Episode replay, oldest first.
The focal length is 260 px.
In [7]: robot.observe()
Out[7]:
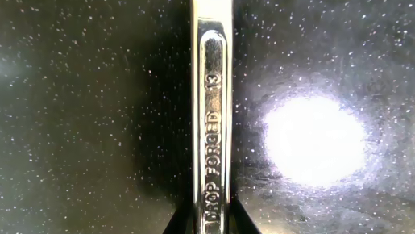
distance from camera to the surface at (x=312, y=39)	8 cm
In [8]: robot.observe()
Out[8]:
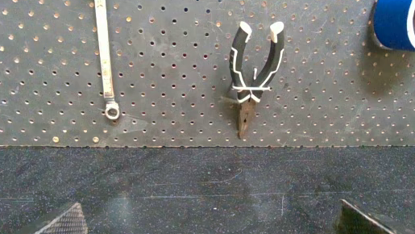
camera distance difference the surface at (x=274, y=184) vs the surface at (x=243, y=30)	6 cm
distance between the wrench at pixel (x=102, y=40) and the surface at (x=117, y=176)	16 cm
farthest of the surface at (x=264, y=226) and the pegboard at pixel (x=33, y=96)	the pegboard at pixel (x=33, y=96)
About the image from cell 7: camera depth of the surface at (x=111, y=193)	9 cm
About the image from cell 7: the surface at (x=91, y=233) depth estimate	10 cm
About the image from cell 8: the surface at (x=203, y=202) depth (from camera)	29 cm
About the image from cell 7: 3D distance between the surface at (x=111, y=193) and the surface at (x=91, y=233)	2 cm
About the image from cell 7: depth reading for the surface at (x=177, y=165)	9 cm
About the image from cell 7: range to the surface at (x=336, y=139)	9 cm
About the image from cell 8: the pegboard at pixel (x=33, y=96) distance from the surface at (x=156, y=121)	16 cm
